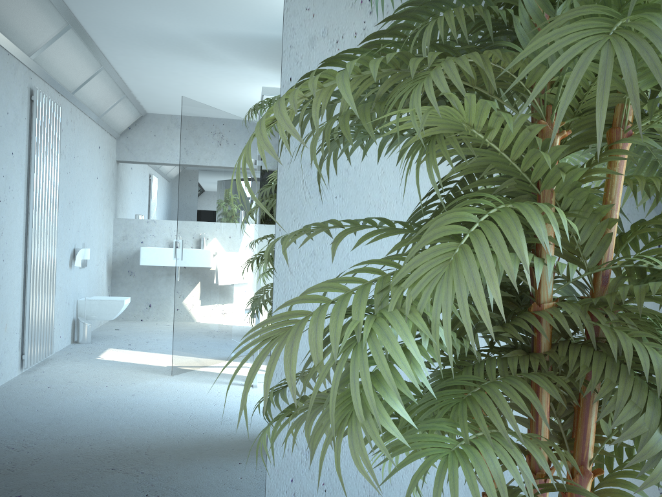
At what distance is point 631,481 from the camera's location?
208 cm

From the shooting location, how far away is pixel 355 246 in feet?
2.66

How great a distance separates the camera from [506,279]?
2.70 ft

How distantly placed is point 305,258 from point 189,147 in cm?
51

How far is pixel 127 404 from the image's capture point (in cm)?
182

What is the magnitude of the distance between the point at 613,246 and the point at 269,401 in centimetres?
65

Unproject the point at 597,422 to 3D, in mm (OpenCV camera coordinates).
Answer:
(430, 281, 924)

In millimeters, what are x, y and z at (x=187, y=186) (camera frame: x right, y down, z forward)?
(-461, -198, 1839)

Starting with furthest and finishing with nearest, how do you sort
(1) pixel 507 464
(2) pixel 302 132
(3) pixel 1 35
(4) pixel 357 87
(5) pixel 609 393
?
(3) pixel 1 35 → (2) pixel 302 132 → (4) pixel 357 87 → (5) pixel 609 393 → (1) pixel 507 464

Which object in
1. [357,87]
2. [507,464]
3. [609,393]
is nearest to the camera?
[507,464]

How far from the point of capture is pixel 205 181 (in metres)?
1.85

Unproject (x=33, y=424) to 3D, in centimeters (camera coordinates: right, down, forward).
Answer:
(-92, 55, 178)

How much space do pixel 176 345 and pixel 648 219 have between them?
67.3 inches

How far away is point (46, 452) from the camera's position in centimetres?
178

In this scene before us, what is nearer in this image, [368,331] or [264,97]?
[368,331]

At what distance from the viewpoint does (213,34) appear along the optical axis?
1846 millimetres

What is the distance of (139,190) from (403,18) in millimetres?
1098

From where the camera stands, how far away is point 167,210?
183 centimetres

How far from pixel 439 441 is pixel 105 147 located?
59.3 inches

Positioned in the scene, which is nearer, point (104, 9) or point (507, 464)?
point (507, 464)

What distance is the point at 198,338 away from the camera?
1850 mm

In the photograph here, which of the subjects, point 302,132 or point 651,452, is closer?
point 651,452

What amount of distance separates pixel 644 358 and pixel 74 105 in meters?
1.71
